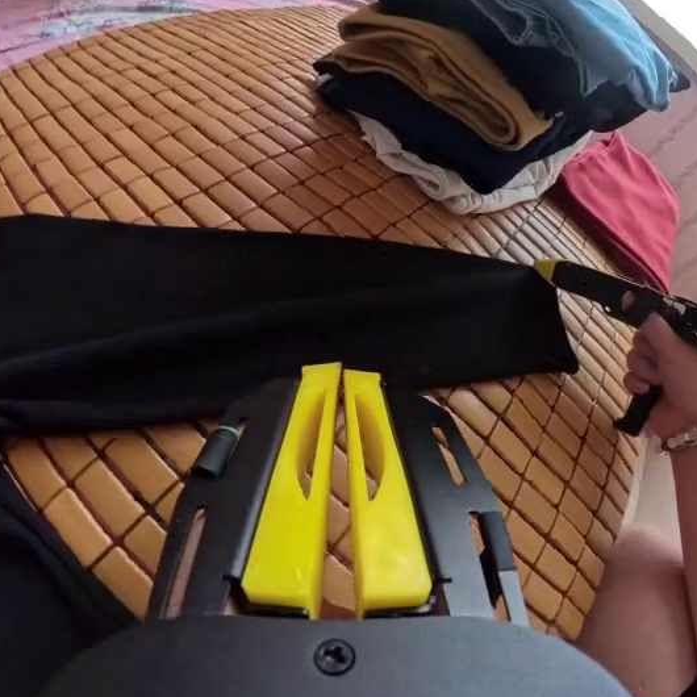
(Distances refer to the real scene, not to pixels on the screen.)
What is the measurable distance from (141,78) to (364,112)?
0.868 feet

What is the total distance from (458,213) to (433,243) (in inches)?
2.41

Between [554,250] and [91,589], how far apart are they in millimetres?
512

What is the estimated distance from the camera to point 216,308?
22.5 centimetres

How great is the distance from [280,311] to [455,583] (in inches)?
7.81

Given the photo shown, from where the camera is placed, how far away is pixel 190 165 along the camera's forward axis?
0.282m

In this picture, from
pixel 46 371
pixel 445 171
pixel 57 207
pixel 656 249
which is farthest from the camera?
pixel 656 249

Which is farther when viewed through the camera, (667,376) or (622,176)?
(622,176)

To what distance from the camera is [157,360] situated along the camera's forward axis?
0.658 feet

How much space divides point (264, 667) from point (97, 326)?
0.216 meters

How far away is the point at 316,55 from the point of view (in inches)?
17.96

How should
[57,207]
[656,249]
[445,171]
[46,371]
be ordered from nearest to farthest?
[46,371], [57,207], [445,171], [656,249]

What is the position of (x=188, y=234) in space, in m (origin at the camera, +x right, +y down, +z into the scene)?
(-0.113, -0.081, 0.242)

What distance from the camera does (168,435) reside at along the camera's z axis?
0.609ft

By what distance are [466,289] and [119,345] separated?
0.839 feet

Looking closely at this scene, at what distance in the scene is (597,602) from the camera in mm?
236

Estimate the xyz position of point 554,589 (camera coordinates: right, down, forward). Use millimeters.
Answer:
(151, 175, 210)

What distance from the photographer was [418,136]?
1.061 feet

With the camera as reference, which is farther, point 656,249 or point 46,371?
point 656,249

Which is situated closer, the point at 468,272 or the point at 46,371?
the point at 46,371

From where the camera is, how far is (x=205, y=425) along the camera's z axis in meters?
0.196

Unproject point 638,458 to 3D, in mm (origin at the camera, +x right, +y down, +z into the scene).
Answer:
(299, 110, 301)

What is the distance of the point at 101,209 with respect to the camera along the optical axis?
23.8 centimetres
